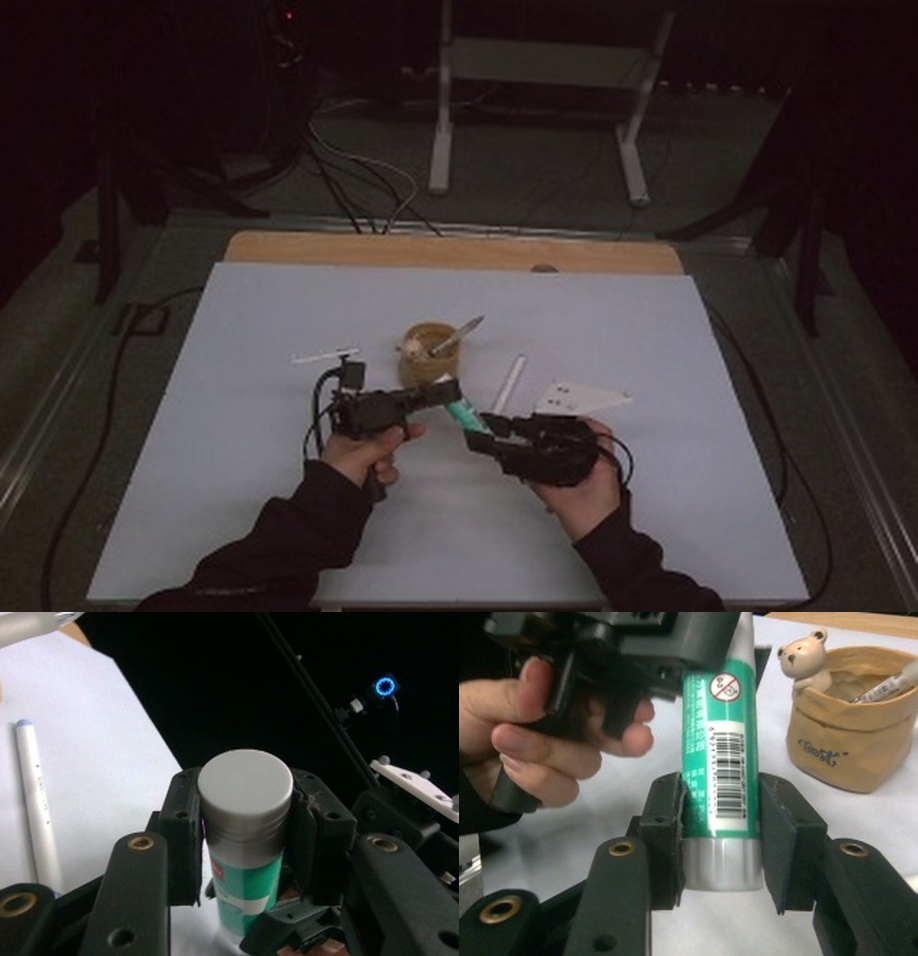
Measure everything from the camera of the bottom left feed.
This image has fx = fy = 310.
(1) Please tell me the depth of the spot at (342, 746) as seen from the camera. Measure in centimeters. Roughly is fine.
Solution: It's 100 centimeters away.
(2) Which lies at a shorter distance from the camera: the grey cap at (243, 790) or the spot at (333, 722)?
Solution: Going with the grey cap at (243, 790).
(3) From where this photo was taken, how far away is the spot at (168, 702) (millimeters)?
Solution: Somewhere near 1107 millimeters.
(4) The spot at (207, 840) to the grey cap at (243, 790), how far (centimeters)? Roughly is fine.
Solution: It comes to 2 centimeters.
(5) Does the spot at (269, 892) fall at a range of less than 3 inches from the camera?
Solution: no
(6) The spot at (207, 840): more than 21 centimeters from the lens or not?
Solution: no
